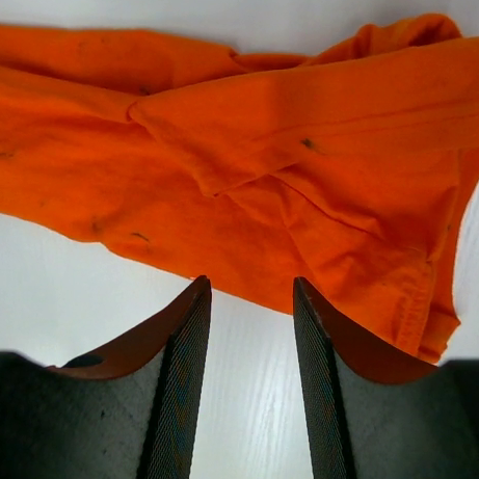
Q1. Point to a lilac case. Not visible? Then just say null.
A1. null

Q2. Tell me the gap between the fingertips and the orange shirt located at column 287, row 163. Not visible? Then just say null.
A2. 9.9 cm.

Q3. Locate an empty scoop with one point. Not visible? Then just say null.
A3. null

